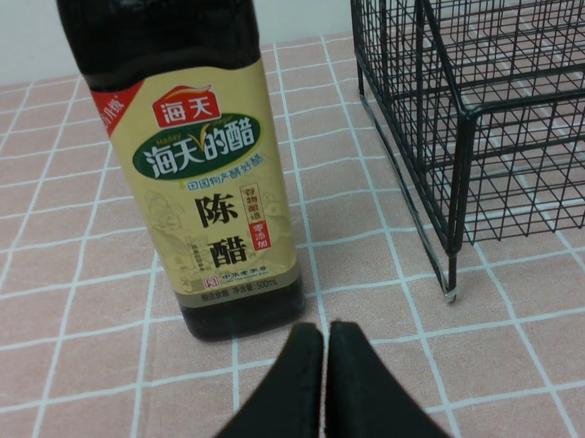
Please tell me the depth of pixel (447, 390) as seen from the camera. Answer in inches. 9.8
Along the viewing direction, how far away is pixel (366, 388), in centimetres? 8.4
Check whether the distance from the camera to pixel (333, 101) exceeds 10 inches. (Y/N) Y
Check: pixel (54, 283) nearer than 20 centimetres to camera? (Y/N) N
